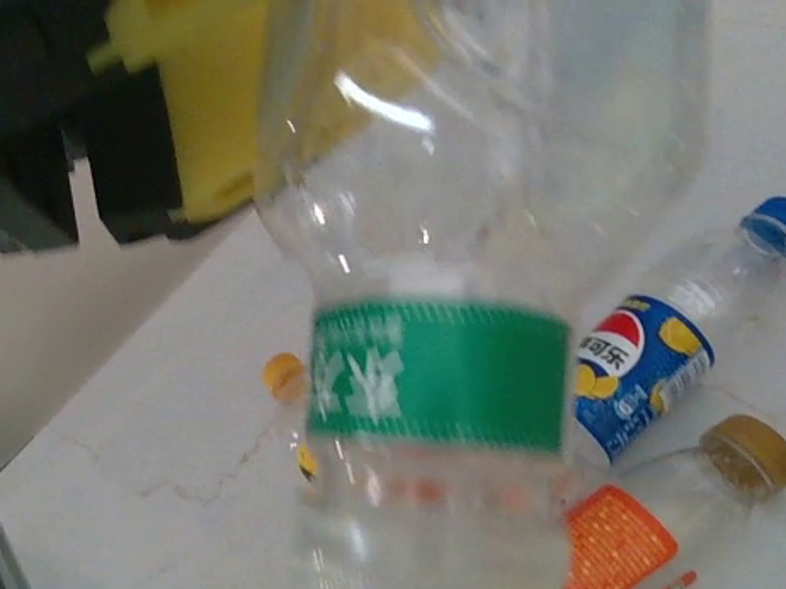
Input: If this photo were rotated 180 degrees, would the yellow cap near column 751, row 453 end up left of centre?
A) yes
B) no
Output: A) yes
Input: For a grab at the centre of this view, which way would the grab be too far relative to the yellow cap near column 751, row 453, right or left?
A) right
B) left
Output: B) left
